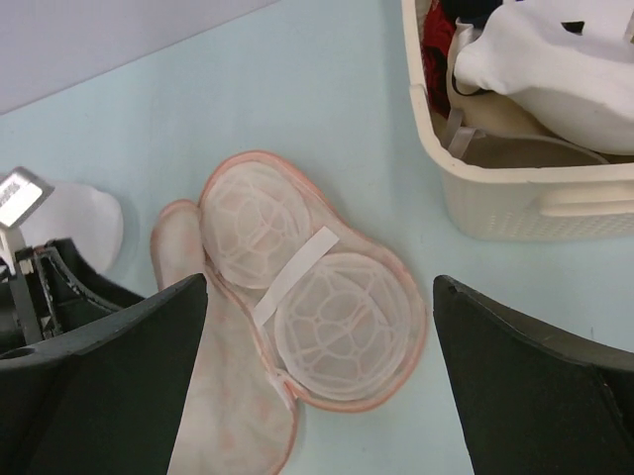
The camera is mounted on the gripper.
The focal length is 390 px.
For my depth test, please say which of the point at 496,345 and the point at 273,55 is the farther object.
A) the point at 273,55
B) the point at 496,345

A)

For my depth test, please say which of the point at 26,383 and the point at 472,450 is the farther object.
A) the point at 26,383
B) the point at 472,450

B)

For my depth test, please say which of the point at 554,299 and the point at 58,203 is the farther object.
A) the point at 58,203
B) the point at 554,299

A)

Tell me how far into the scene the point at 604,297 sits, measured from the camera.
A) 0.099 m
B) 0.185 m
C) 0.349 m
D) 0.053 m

C)

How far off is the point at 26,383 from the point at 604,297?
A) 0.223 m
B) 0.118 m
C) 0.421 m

C)

